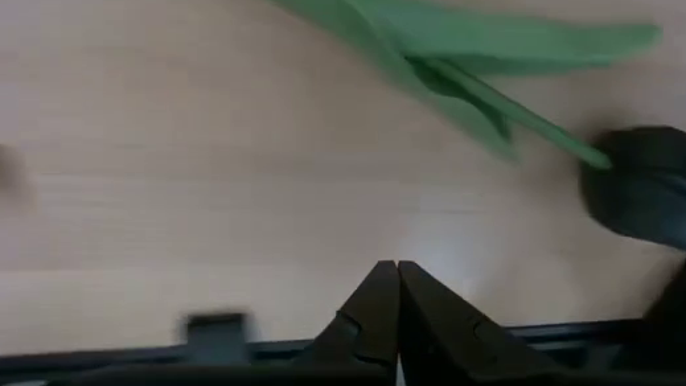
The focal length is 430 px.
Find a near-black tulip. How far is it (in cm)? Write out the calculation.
Pixel: (660, 188)
Edges: (642, 239), (672, 127)
Size in pixels = √((672 - 642)² + (239 - 127)²) = 116 px
True size ≈ 3.9 cm
Distance = focal length · true size / size in pixels = 430 · 3.9 / 116 = 14.5 cm
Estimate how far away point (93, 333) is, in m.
0.17
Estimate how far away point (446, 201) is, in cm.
15.8
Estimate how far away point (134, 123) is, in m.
0.12
